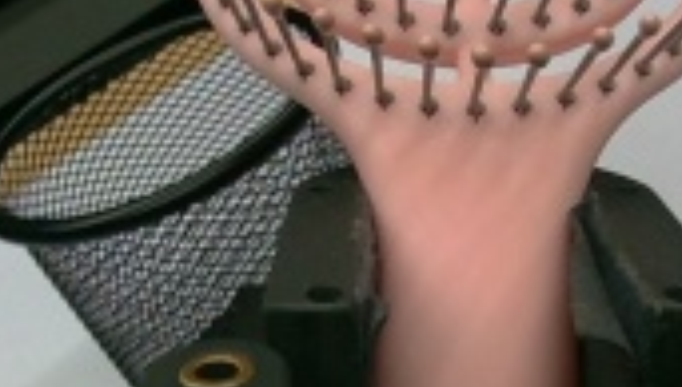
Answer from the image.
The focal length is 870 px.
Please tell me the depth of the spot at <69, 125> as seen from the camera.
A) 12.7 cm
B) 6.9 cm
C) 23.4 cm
C
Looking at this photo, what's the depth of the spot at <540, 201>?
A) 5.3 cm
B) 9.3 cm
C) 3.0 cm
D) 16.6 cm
B
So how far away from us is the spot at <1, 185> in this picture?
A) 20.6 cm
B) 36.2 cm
A
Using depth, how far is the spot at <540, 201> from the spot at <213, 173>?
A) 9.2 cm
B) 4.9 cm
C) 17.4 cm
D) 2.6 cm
A
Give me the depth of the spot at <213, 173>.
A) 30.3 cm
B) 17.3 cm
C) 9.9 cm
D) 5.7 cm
B
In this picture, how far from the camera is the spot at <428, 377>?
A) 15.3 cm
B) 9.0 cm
B
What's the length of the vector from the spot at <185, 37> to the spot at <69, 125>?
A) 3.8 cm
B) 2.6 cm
A
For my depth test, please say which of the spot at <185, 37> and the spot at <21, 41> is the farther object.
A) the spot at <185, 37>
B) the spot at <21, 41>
B
